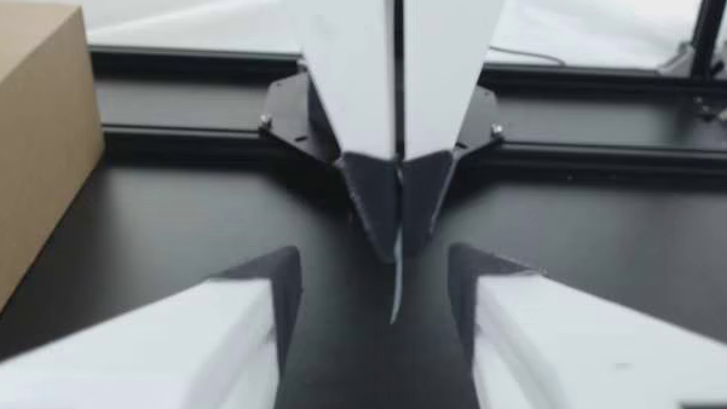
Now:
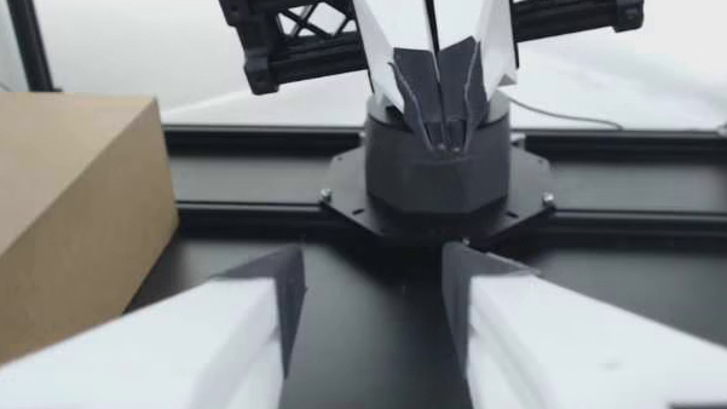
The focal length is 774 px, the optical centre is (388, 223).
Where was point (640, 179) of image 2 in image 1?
[584, 115]
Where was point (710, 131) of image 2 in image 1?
[651, 69]
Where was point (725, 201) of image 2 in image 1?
[664, 136]
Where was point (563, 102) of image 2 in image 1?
[505, 36]
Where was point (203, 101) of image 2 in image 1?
[127, 21]
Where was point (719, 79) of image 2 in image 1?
[660, 17]
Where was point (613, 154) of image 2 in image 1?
[557, 89]
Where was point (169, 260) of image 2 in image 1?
[95, 189]
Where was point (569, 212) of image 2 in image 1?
[516, 144]
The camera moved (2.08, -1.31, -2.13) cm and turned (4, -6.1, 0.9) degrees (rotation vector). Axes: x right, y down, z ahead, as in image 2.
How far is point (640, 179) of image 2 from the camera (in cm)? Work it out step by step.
Same point in image 1: (584, 115)
Lens distortion: small
Without the rotation = (584, 115) rotated by (-4, 6.1, -0.9) degrees = (671, 163)
Disparity in x = 671 - 640 = 31 px
Pixels from centre = 671 - 388 = 283 px
Depth = (focal length * move right - pixels from centre * move ahead) / disparity = (774 * 2.08 - 283 * (-2.13)) / 31 = (1609.92 - (-602.79)) / 31 = 2212.71 / 31 = 71.4 cm
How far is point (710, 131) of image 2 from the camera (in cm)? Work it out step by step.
Same point in image 1: (651, 69)
Lens distortion: small
Without the rotation = (651, 69) rotated by (-4, 6.1, -0.9) degrees = (741, 114)
Disparity in x = 741 - 710 = 31 px
Pixels from centre = 741 - 388 = 353 px
Depth = (focal length * move right - pixels from centre * move ahead) / disparity = (774 * 2.08 - 353 * (-2.13)) / 31 = (1609.92 - (-751.89)) / 31 = 2361.81 / 31 = 76.2 cm
